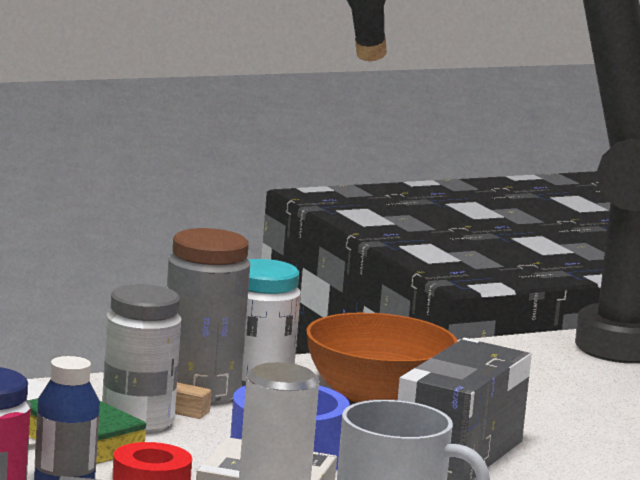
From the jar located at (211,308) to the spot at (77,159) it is 13 ft.
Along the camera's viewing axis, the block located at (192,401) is 7 ft out.
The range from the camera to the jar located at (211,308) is 7 ft.
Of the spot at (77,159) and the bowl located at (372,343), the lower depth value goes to the bowl located at (372,343).
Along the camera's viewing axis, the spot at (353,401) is 7 ft out.
